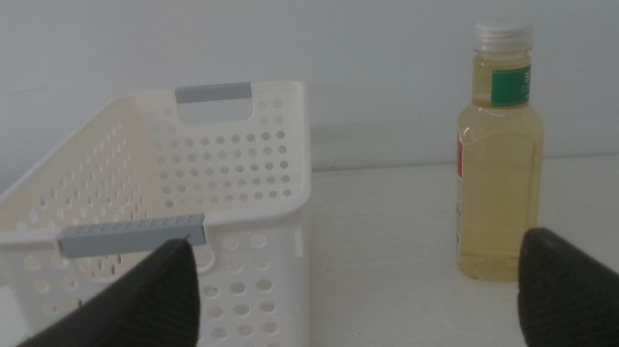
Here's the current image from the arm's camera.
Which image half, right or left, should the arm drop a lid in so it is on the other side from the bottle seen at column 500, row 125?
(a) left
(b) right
(a) left
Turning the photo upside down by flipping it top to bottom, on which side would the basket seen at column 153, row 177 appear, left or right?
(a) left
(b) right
(a) left
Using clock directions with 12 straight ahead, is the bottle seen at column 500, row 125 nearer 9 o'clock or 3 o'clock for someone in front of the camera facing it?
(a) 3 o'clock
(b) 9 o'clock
(b) 9 o'clock
